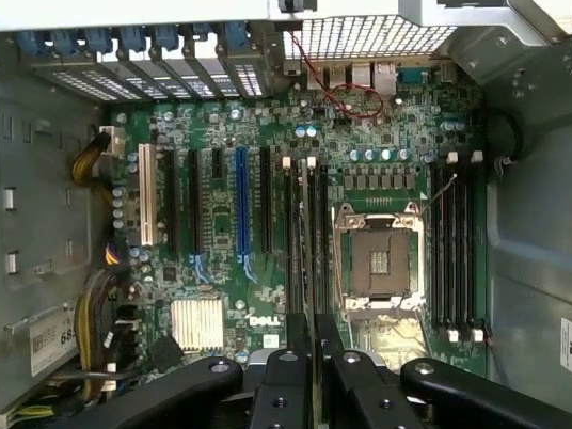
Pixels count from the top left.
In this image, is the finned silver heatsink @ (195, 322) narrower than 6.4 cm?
Yes
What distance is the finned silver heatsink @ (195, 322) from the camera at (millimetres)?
367 mm
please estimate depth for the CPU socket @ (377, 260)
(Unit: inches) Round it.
14 in
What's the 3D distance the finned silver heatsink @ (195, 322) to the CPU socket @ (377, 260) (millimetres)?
167 mm
